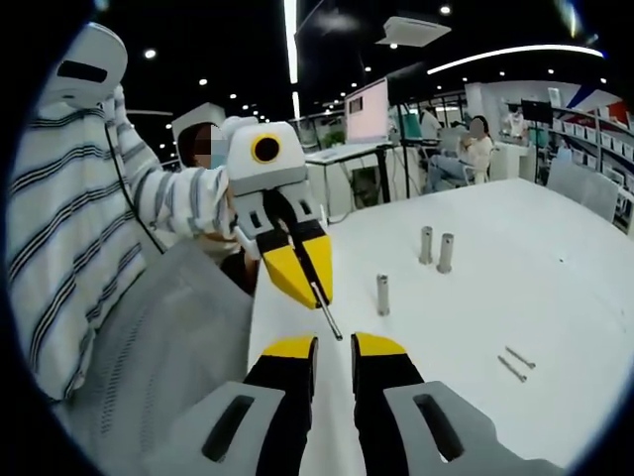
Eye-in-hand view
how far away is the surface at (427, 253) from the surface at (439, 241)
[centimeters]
8.8 cm
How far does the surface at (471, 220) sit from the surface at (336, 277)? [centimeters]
36.9 cm
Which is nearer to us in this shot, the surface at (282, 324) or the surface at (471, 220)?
the surface at (282, 324)
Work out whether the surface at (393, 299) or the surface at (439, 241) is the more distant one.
the surface at (439, 241)
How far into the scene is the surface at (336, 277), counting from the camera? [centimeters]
36.5 cm
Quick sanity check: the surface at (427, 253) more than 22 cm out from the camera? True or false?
true
